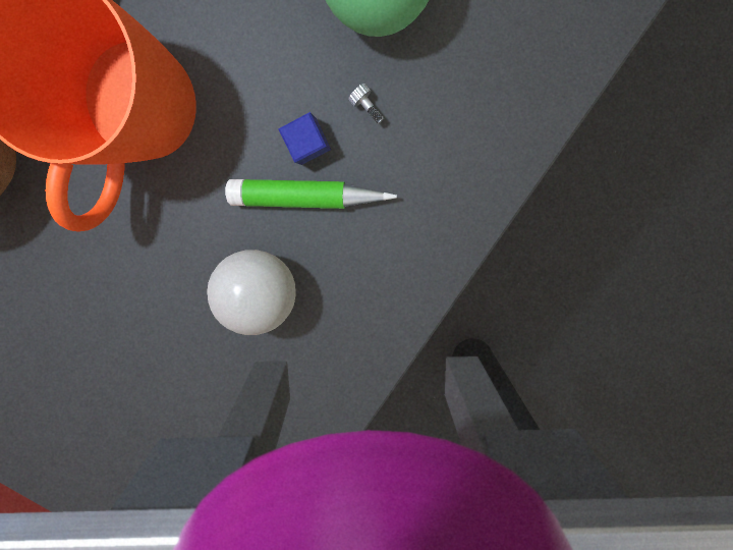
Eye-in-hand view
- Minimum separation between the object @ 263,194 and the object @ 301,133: 1.1 cm
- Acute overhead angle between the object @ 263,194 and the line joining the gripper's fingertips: 3°
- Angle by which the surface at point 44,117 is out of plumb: 6°
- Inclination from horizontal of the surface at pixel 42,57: 83°
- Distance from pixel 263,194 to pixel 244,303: 7.5 cm
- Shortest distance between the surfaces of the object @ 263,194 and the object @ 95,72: 4.1 cm
